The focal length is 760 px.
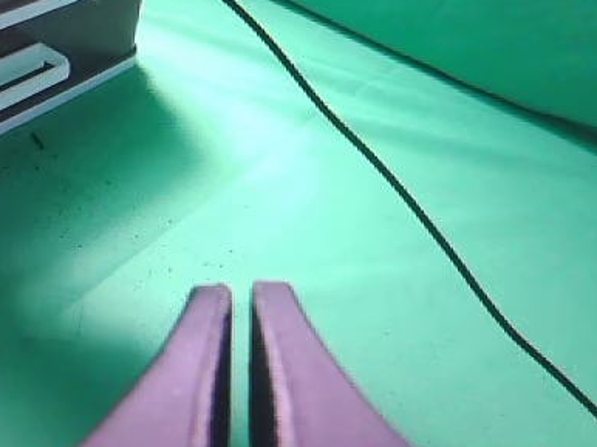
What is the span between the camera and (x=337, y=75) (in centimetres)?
70.4

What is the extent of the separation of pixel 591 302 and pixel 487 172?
136 millimetres

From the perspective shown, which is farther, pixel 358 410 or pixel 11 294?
pixel 11 294

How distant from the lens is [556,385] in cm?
51.8

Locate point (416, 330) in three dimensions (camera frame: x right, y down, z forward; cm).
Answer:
(7.6, 6.8, 51.7)

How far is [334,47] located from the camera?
2.419 feet

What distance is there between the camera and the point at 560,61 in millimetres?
677

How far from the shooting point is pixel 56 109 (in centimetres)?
56.5

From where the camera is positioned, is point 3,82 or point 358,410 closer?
point 358,410

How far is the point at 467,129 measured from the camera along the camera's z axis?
69.8 centimetres

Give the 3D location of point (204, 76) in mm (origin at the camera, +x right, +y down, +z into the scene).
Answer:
(-81, -127, 646)

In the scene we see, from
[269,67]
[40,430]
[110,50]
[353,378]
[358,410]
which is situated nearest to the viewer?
[358,410]

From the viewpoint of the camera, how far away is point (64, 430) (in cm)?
40.0

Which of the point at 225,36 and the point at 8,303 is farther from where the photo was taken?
the point at 225,36

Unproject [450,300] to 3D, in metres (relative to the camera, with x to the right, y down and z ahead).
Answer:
(0.104, 0.052, 0.544)

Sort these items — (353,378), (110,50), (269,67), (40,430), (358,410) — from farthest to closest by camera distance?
(269,67) > (110,50) > (353,378) > (40,430) > (358,410)

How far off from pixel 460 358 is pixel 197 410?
44.8cm

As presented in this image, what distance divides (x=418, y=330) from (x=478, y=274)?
81 millimetres

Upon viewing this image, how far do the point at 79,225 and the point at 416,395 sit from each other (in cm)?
23.7

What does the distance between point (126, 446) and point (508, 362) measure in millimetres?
474

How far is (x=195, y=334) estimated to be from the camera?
9.9 cm

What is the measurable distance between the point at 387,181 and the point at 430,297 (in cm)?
11.3

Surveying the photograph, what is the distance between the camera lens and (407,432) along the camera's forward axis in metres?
0.462
